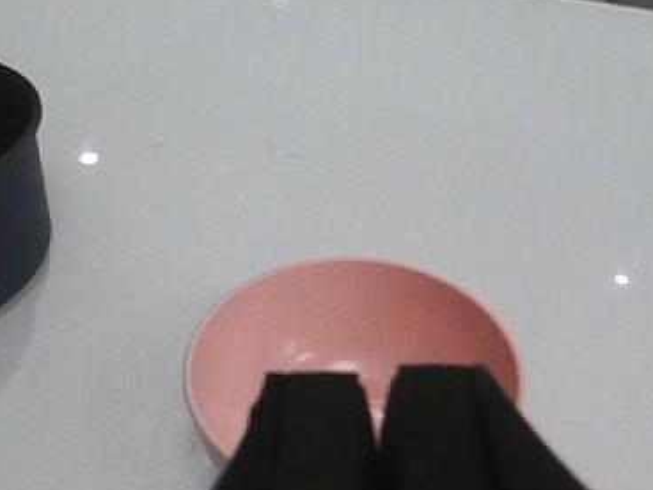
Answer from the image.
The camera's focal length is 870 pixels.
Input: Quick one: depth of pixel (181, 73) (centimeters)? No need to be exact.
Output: 69cm, roughly.
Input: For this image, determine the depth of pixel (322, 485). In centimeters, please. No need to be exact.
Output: I'd estimate 9cm.
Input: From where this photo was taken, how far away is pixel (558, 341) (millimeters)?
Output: 451mm, roughly.
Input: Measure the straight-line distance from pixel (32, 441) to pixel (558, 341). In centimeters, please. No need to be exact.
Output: approx 26cm
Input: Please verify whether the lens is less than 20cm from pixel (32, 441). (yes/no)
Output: no
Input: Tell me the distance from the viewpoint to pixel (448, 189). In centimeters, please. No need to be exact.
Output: It's roughly 56cm from the lens.
